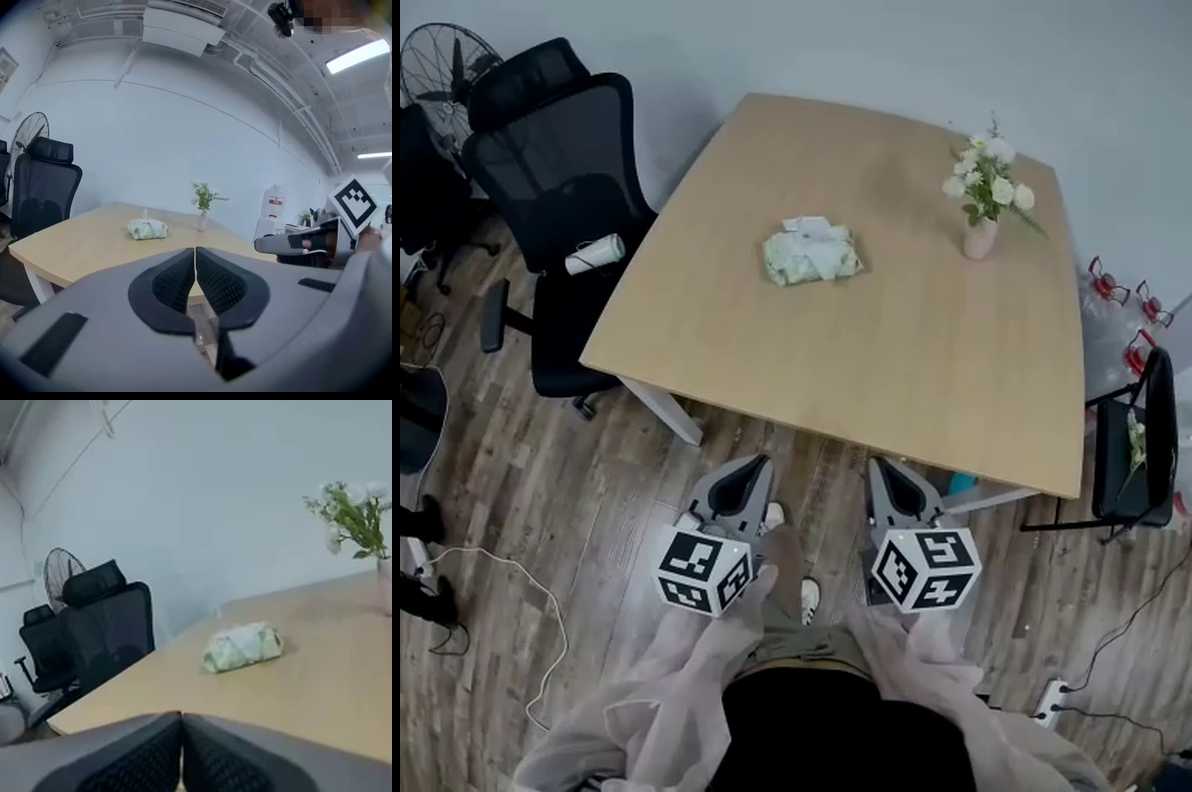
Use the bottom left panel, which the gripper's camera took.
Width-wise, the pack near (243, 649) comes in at 8.2cm.
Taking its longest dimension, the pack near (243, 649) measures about 16.2cm.
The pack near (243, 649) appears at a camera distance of 47.0cm.
